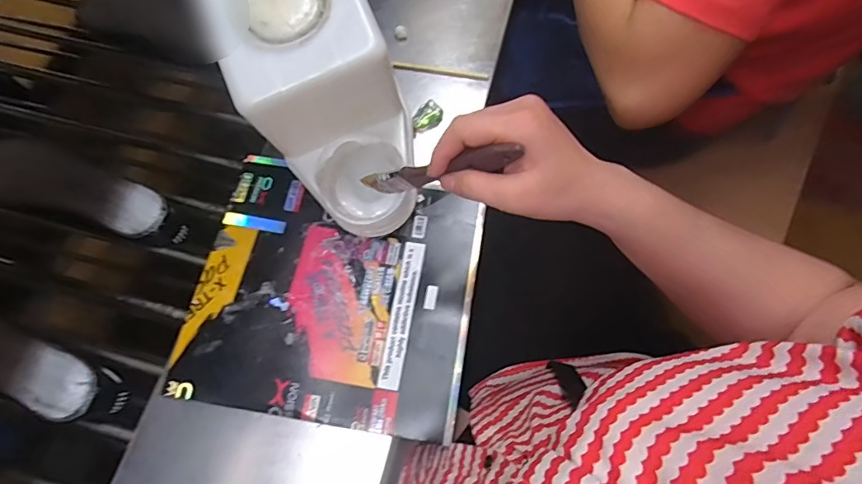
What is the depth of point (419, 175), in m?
0.36
